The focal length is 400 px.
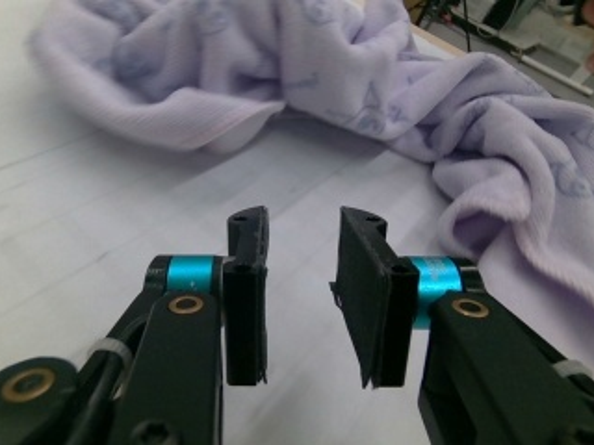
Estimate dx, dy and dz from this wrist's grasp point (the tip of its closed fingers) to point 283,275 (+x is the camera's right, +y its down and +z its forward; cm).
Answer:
(-0.6, 1.4, 3.8)

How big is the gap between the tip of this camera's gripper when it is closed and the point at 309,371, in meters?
0.044

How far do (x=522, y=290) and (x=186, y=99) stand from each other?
163 millimetres

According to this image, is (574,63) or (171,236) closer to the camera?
(171,236)

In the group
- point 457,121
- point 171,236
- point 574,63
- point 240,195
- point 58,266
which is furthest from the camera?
point 574,63

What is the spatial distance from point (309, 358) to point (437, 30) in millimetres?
2942

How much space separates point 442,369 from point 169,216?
0.113 metres

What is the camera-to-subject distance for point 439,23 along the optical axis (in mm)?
2705

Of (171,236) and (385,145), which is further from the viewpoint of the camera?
(385,145)

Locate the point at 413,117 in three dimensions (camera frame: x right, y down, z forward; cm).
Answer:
(6.5, -5.9, 23.4)

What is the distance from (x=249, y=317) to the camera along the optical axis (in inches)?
2.97

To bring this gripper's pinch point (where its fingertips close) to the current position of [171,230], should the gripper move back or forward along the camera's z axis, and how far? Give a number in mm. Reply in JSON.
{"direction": "forward", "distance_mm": 35}

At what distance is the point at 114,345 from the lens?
0.063m

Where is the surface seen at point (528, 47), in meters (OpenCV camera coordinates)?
(1.568, -1.197, 2.863)

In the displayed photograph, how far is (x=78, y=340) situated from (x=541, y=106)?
0.241m

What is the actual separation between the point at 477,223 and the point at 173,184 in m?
0.141

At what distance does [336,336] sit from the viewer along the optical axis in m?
0.141

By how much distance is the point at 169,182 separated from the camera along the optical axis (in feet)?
0.540

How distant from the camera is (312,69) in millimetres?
199

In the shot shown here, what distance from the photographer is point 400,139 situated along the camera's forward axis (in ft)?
0.791

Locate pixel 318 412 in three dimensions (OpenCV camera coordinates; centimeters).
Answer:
(0.6, 5.7, 12.0)

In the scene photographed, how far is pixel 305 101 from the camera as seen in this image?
0.208 m

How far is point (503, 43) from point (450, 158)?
3.105 metres

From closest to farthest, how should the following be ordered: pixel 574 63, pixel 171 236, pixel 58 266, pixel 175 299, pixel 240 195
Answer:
pixel 175 299 < pixel 58 266 < pixel 171 236 < pixel 240 195 < pixel 574 63

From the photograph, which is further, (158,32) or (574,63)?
(574,63)

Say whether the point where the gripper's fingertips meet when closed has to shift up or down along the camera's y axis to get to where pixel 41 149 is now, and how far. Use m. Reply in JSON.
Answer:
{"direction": "up", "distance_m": 0.036}

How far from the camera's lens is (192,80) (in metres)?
0.195
